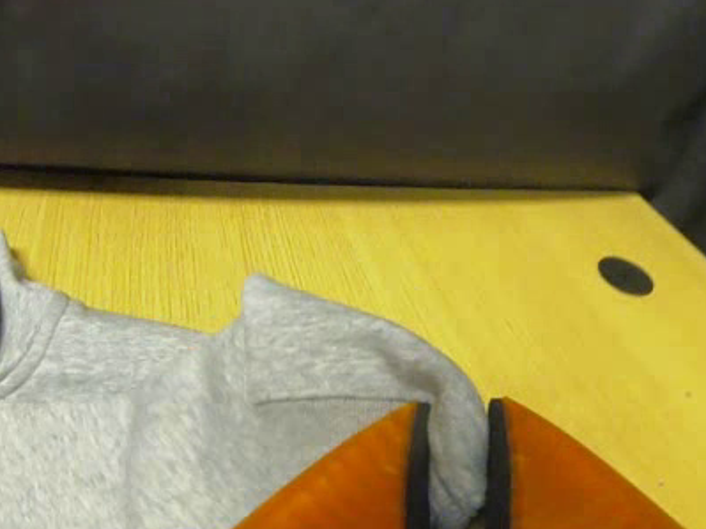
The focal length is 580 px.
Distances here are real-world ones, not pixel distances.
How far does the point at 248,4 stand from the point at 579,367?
33.0cm

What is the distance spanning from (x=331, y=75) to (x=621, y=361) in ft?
0.97

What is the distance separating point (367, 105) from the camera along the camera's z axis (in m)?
0.36

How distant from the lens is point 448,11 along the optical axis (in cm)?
32.3

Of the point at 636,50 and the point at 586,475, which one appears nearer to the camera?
the point at 586,475

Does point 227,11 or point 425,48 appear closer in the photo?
point 227,11

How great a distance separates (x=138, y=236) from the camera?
35.6 centimetres

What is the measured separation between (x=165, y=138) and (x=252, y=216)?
0.296ft

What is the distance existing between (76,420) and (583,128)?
0.43m

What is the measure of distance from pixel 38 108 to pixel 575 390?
38.9cm

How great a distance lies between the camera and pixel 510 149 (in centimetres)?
42.4

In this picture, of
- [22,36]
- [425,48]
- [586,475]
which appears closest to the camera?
[586,475]

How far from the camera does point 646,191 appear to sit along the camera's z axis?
54.4 centimetres

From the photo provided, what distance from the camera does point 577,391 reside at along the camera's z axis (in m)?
0.33

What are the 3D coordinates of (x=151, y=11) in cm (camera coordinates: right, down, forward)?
(-12.2, -15.3, 27.7)

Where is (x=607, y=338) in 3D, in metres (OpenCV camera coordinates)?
(0.180, 0.066, 0.377)

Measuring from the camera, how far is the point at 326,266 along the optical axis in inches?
14.98

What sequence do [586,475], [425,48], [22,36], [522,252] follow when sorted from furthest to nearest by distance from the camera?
[522,252] → [425,48] → [22,36] → [586,475]

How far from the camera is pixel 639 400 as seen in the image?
1.090 ft

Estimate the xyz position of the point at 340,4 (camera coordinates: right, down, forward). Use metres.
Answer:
(-0.013, -0.170, 0.299)

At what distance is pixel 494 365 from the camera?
1.114 feet

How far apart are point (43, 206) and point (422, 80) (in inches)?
11.06

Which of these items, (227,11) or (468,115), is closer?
(227,11)
